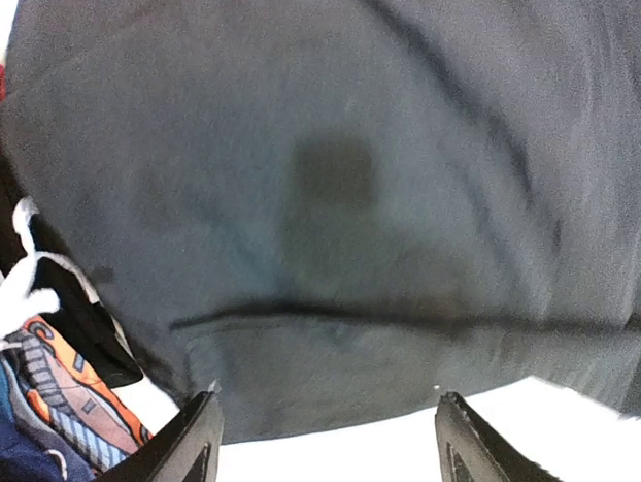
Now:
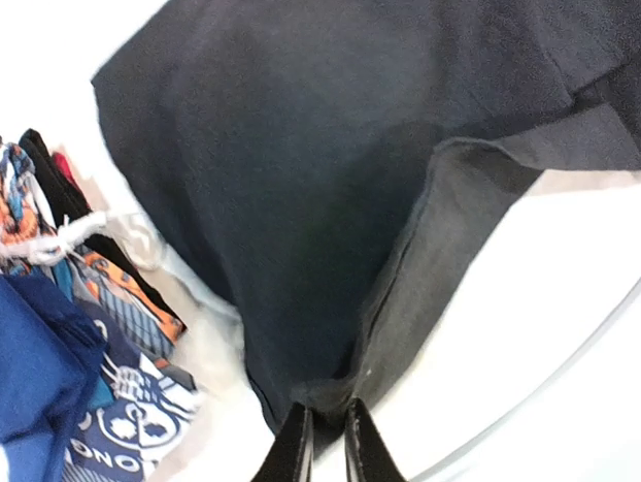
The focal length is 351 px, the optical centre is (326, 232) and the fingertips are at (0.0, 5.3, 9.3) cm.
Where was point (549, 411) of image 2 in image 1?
out of view
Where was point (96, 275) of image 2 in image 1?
[39, 352]
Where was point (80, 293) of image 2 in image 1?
[25, 414]
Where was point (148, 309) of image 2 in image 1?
[116, 411]
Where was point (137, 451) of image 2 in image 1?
out of view
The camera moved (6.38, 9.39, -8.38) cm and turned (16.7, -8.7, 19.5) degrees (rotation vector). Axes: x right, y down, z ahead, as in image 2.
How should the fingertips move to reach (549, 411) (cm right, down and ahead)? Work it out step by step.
Same point in image 1: out of view, so can't triangulate
Estimated depth ≈ 22.4 cm
Right of the camera ≈ 18.4 cm
Down from the camera ≈ 14.8 cm
From the fingertips = (right, down, depth) − fingertips = (18.4, 14.8, 22.4) − (0.0, 5.3, 9.3) = (18.4, 9.5, 13.1) cm
Would the fingertips close on that exact spot? no
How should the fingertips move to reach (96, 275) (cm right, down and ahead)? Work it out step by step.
Same point in image 1: (39, 352)
Lens distortion: too large to triangulate
Estimated depth ≈ 17.9 cm
Right of the camera ≈ -13.9 cm
Down from the camera ≈ 2.6 cm
From the fingertips = (right, down, depth) − fingertips = (-13.9, 2.6, 17.9) − (0.0, 5.3, 9.3) = (-13.9, -2.7, 8.6) cm
Would the fingertips close on that exact spot? no
